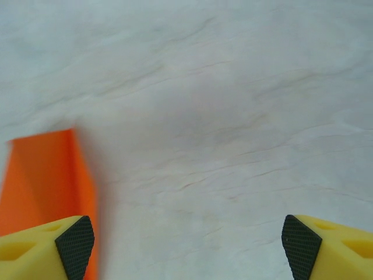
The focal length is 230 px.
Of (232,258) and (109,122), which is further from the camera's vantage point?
(109,122)

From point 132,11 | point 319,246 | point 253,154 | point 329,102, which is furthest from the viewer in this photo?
point 132,11

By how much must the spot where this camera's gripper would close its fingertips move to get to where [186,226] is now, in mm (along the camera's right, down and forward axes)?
(2, 51, 138)

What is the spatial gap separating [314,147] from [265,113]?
2.63 inches

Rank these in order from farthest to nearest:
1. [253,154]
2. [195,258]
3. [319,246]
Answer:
1. [253,154]
2. [195,258]
3. [319,246]

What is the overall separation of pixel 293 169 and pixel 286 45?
0.162 metres

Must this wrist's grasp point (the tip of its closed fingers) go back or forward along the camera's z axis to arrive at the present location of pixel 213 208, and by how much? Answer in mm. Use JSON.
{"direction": "forward", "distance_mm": 143}

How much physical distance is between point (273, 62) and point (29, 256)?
0.303 m

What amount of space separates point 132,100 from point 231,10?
7.25 inches

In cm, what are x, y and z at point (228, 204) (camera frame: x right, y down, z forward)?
(4.7, 6.6, 23.8)

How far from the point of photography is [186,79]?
278 millimetres

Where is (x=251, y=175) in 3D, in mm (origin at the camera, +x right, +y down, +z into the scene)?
(72, 38, 247)

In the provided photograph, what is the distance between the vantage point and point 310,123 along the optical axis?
0.871 feet

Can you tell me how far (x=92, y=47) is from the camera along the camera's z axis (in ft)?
0.940

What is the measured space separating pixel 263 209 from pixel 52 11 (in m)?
0.359

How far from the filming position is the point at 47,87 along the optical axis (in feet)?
0.886

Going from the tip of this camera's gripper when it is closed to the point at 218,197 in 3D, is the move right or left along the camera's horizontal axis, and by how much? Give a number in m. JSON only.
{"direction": "right", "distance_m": 0.035}

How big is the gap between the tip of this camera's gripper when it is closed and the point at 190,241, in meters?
0.149

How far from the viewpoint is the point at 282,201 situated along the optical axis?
9.45 inches

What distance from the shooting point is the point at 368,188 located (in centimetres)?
24.6

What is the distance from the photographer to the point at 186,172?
0.246 meters

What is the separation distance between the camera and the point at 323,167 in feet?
0.825

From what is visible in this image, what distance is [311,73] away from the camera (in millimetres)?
285

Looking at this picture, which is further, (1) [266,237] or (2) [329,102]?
(2) [329,102]

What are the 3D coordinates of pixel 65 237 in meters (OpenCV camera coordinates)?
(-0.039, 0.032, 0.074)

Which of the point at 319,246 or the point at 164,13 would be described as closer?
the point at 319,246

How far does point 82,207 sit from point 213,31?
0.263 meters
